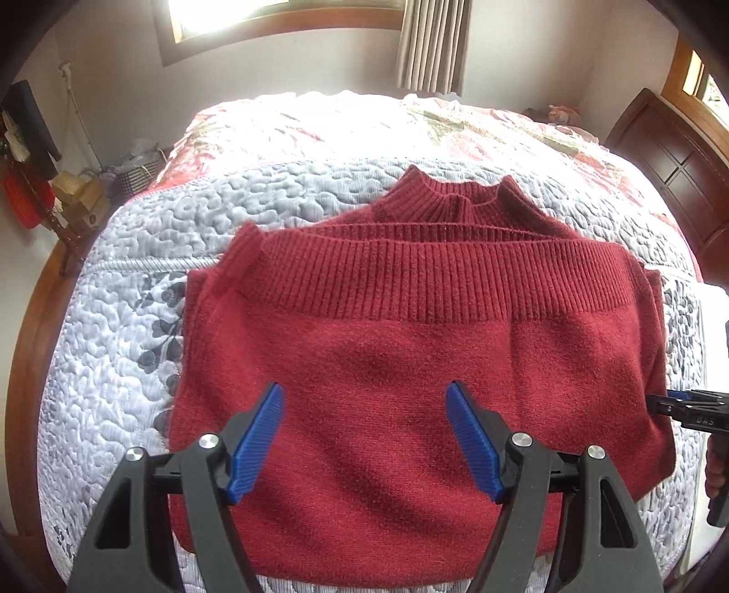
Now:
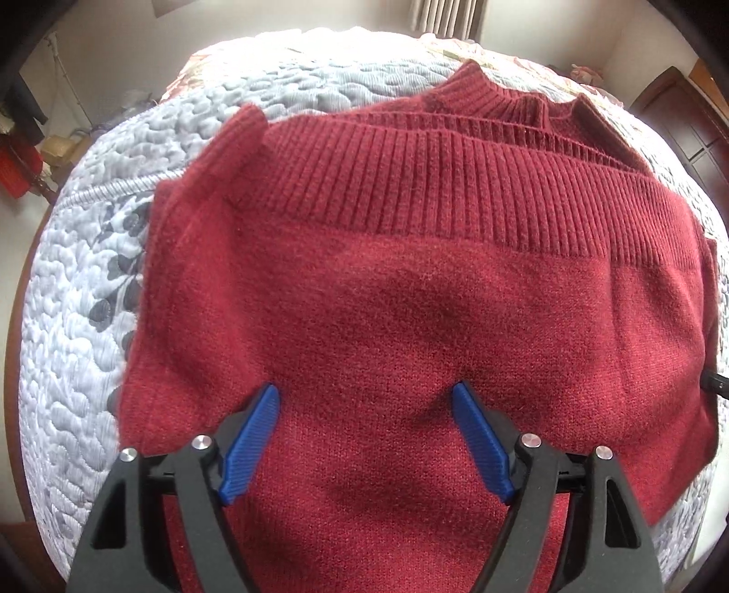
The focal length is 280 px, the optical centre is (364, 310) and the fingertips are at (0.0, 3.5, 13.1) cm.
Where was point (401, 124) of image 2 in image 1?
[354, 235]
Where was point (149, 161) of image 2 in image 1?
[176, 246]
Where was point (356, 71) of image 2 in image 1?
[329, 179]
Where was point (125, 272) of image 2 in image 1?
[166, 333]
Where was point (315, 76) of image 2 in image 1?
[298, 183]
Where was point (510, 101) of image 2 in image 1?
[441, 199]
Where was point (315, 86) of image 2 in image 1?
[298, 195]
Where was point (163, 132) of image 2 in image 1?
[185, 223]
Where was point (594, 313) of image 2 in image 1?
[484, 360]
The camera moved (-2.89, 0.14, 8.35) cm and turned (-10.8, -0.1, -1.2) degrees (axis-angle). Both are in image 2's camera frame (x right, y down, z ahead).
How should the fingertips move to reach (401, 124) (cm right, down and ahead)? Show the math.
Same point in image 1: (354, 235)
Lens distortion: too large to triangulate
Estimated depth ≈ 14.0 cm
Right of the camera ≈ 2.2 cm
Down from the camera ≈ -11.1 cm
From the fingertips = (right, down, depth) − fingertips = (2.2, -11.1, 14.0) − (0.0, 3.5, 13.1) = (2.2, -14.6, 0.9) cm
Is that point where the fingertips would close? no
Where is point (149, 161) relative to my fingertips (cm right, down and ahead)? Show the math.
Same point in image 1: (176, 246)
Lens distortion: too large to triangulate
Estimated depth ≈ 16.0 cm
Right of the camera ≈ -18.4 cm
Down from the camera ≈ -12.7 cm
From the fingertips = (right, down, depth) − fingertips = (-18.4, -12.7, 16.0) − (0.0, 3.5, 13.1) = (-18.4, -16.2, 2.9) cm
Is that point where the fingertips would close? no
